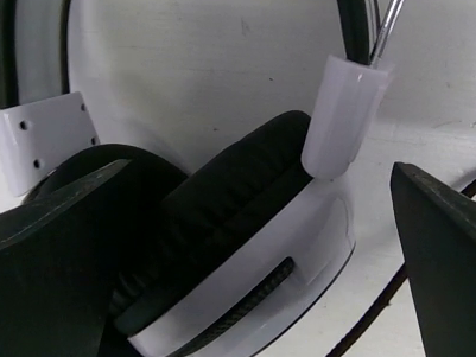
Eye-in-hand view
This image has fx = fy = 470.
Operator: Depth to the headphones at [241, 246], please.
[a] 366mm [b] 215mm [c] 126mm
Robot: [c] 126mm
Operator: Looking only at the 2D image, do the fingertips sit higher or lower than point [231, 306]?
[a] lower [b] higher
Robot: [b] higher
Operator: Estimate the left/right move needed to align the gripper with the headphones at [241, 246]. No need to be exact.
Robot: Left 5mm.
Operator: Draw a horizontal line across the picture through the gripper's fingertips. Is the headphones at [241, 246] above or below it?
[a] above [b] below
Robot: [b] below
